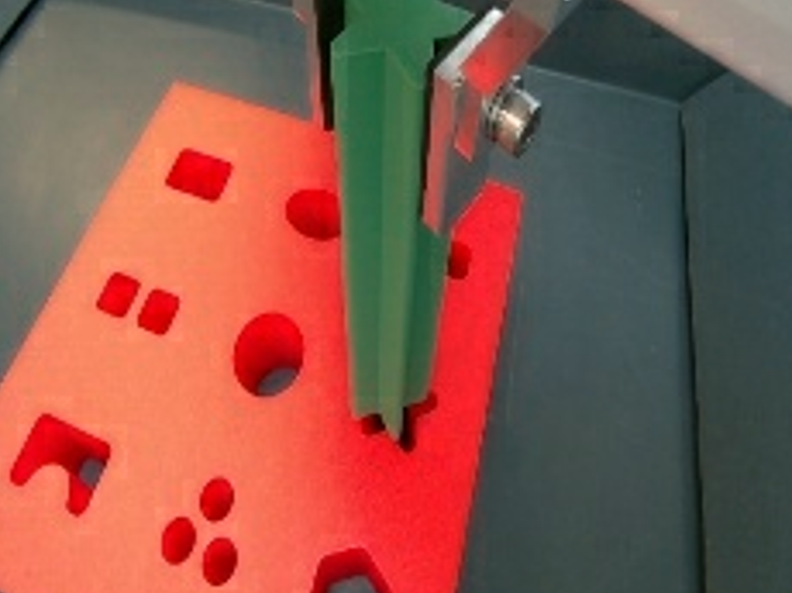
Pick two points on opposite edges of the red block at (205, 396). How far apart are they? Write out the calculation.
Physical span ≈ 22.9 cm
Endpoints: (28, 337), (472, 485)
Span in the image = sqrt((472 - 28)^2 + (485 - 337)^2) = 468 px
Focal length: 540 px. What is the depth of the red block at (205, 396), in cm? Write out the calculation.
Distance from the camera = focal length * physical span / span in the image = 540 * 22.9 / 468 = 26.4 cm
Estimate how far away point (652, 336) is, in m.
0.329
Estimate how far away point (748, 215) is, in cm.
31.4
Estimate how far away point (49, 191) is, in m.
0.374
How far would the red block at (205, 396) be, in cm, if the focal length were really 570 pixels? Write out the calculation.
Distance from the camera = focal length * physical span / span in the image = 570 * 22.9 / 468 = 27.9 cm
